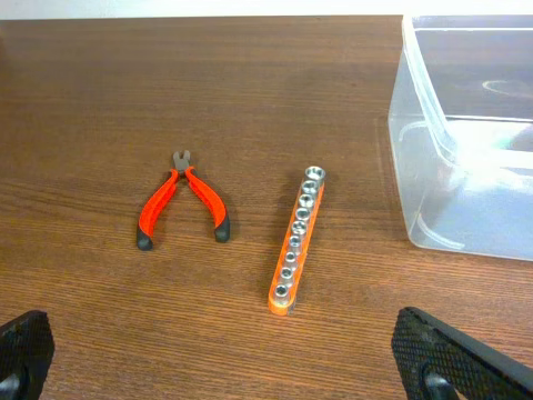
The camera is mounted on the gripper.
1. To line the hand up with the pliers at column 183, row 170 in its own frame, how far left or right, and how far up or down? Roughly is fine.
4 cm to the left and 4 cm down
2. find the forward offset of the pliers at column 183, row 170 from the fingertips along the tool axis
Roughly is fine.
23 cm
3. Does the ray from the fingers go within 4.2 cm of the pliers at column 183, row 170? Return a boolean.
False
